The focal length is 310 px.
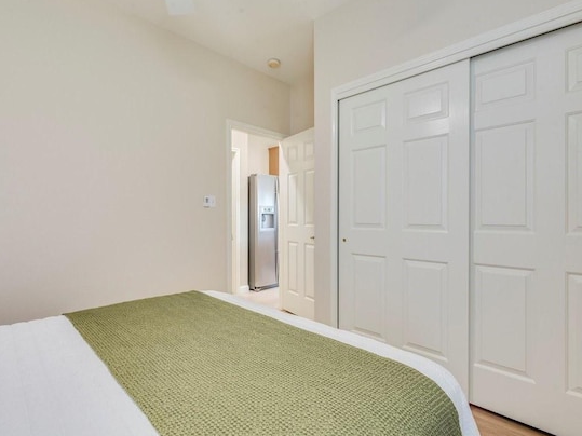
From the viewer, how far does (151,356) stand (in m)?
0.98

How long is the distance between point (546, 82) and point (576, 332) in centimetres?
121

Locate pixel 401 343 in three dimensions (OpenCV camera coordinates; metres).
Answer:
(0.73, 0.84, 2.07)

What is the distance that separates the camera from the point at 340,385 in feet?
2.61

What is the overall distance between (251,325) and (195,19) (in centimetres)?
244

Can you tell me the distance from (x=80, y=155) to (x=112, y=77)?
66 centimetres

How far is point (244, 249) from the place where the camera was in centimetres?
452

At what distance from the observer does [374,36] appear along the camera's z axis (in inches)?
85.1

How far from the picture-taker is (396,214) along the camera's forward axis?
6.81ft

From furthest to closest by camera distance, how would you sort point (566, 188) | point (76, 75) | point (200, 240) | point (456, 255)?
point (200, 240) > point (76, 75) > point (456, 255) > point (566, 188)

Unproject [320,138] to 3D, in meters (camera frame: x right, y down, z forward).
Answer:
(0.24, -0.65, 2.53)

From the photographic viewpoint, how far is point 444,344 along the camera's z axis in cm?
187

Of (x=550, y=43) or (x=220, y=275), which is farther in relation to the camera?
(x=220, y=275)

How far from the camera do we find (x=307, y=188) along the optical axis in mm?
3178

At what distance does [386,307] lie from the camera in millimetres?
2140

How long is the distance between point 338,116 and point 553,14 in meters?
1.30

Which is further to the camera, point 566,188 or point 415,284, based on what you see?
point 415,284

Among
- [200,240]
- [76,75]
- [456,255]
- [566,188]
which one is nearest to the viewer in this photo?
[566,188]

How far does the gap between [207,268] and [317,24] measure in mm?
2299

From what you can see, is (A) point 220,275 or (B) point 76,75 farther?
(A) point 220,275

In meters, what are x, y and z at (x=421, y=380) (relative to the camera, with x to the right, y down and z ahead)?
(0.35, 0.44, 0.84)

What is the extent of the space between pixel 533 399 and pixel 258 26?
3.10 meters

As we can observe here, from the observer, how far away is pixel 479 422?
1.65 metres
